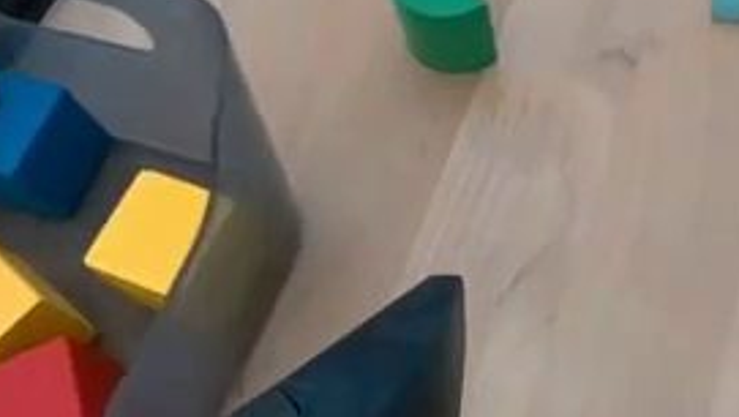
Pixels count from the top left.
Operator: Distance of the surface at (178, 66) from the lens in centimeters? Roughly is fine. Leave out the unit.
Robot: 25
Operator: For this image, determine the depth of the surface at (369, 306). (in centimeters) Roughly is fine. Leave out the unit.
Robot: 26
Operator: Tell me: the surface at (404, 252) or the surface at (159, 325), which is nearer the camera?
Robot: surface at (159, 325)
Operator: how far away is the surface at (1, 173) from the camera in this shot
(in centimeters) Roughly is fine. Leave out the unit.
Robot: 27
Operator: Estimate how far from the lens the surface at (265, 145) is. (in centimeters) Roughly is fine. Leave out the unit.
Robot: 24
